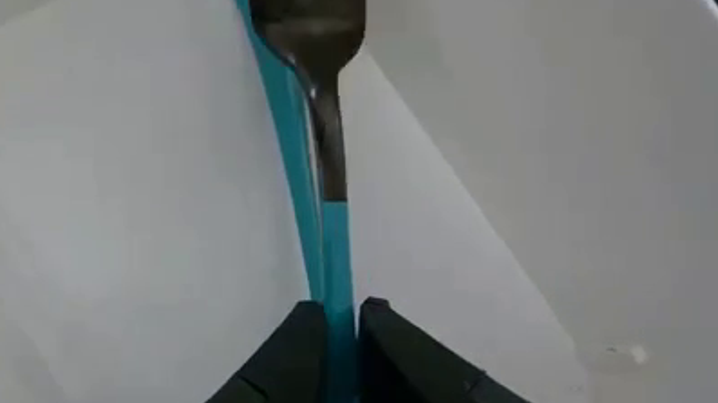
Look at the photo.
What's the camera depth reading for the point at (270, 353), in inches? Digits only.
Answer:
3.1
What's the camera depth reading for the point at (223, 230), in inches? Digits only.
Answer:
5.7
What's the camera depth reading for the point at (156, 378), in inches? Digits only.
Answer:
5.2
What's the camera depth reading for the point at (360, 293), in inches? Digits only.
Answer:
5.9
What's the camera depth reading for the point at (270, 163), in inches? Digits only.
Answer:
6.0
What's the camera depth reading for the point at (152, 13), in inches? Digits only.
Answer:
6.0
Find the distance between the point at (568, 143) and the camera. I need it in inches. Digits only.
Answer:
5.5
